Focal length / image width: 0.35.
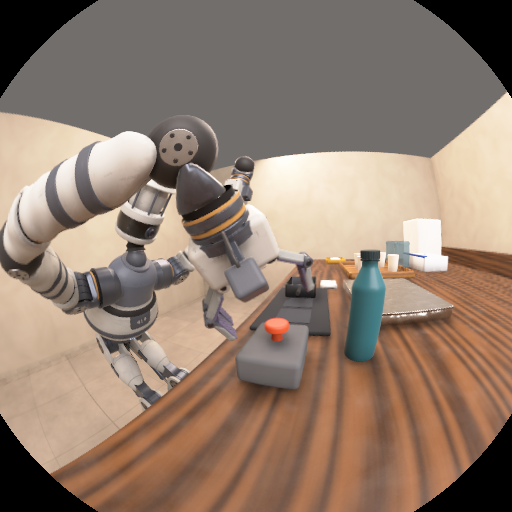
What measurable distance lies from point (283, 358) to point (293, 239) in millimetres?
2515

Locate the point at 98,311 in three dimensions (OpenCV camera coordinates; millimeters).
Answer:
(-506, 178, 408)

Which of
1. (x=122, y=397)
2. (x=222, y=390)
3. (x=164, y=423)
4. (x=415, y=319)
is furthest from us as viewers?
(x=122, y=397)

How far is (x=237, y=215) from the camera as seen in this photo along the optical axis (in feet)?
0.503

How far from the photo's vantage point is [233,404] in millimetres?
172

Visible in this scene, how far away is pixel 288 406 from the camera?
0.541ft

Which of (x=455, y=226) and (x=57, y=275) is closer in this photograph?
(x=57, y=275)

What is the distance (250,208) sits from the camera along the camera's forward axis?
0.182 meters

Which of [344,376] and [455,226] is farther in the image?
[455,226]

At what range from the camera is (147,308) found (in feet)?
1.768

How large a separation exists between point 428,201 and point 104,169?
132.73 inches

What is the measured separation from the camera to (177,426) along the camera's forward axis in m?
0.125

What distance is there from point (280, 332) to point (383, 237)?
8.775 ft

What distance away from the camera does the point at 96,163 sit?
8.4cm

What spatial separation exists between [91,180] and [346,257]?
8.893 feet

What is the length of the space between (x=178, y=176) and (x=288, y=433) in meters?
0.263

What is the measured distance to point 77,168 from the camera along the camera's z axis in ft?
0.258

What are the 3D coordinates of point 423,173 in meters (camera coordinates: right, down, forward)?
(2.655, -1.308, 1.776)

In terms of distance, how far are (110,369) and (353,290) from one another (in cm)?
174.0

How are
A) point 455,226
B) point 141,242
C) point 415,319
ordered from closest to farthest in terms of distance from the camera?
point 415,319
point 141,242
point 455,226

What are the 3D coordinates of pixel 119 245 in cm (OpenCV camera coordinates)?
(-156.6, -12.0, 166.8)

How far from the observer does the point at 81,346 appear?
1.056m

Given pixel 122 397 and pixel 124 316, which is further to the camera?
pixel 122 397
